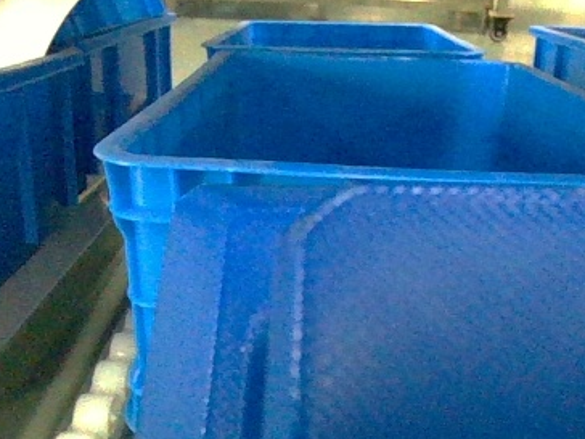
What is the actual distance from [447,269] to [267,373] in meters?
0.025

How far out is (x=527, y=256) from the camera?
0.079 metres

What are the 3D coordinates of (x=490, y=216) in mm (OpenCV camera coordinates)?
(25, 0, 82)

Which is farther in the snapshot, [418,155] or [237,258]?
[418,155]

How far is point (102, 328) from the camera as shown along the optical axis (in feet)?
1.736

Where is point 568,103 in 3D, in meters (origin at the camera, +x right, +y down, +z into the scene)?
(0.224, -0.094, 0.516)

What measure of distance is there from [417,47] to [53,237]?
719mm

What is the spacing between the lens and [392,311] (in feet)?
0.249

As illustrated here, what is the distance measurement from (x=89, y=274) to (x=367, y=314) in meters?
0.516

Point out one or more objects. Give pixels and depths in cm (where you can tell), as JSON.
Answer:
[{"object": "deep blue container", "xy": [437, 164]}, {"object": "curved white sheet", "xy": [37, 4], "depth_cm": 62.1}]

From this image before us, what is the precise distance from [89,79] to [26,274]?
266 millimetres

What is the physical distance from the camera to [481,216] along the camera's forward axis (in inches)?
3.21

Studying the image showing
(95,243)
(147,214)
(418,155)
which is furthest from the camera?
(418,155)

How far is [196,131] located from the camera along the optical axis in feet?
1.617

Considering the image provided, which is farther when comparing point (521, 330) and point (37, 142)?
point (37, 142)

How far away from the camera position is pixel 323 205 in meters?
0.084

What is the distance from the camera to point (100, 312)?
54.7 centimetres

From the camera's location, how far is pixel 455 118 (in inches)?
27.26
